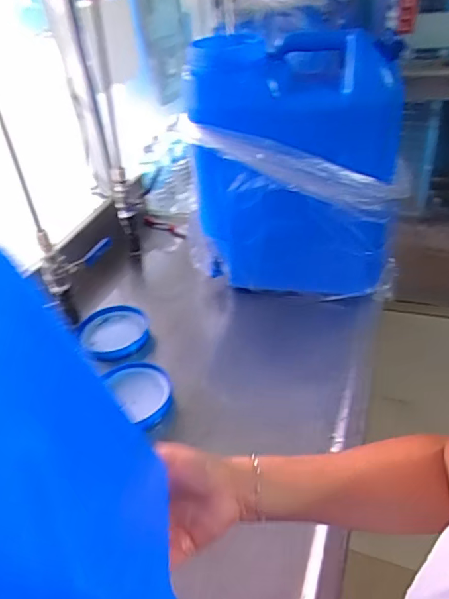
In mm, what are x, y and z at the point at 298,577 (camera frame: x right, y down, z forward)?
(85, 319, 553)

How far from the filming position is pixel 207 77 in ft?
2.256

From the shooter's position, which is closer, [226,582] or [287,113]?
[226,582]

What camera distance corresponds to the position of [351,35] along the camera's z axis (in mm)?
685

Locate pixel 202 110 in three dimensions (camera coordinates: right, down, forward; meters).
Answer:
(-0.033, -0.277, 0.707)

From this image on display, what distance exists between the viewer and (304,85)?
27.62 inches

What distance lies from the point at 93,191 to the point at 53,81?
0.234 meters

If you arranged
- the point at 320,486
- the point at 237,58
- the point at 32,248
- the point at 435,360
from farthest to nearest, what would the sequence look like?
the point at 435,360
the point at 32,248
the point at 237,58
the point at 320,486

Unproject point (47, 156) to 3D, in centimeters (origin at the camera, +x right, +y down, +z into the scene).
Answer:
(-39.7, -32.0, 107.9)

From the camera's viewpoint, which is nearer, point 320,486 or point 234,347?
point 320,486

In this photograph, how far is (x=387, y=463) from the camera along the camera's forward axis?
451 mm

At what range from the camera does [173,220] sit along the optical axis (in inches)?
46.48

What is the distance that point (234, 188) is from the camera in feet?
2.524

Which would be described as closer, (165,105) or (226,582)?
(226,582)

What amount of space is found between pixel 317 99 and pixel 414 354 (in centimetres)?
163.9

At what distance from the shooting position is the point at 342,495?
0.445 metres

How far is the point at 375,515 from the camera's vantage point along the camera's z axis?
0.437 meters

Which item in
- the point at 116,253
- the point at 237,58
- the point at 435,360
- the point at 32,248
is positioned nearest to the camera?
the point at 237,58

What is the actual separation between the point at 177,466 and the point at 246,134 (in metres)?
0.485

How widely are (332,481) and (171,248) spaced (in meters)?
0.783

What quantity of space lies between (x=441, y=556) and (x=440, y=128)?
2.474 m

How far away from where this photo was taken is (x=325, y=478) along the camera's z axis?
17.85 inches

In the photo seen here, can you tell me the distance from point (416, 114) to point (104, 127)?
5.472 feet
